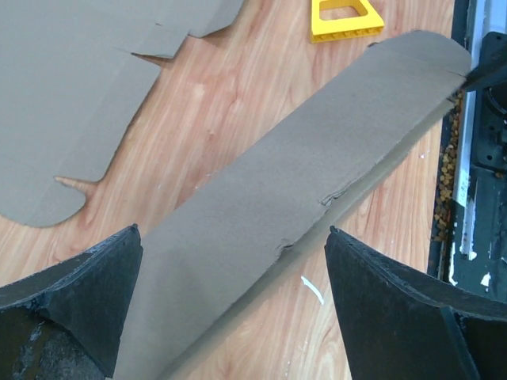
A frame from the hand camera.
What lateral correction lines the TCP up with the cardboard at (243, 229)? Right: 0.5 centimetres
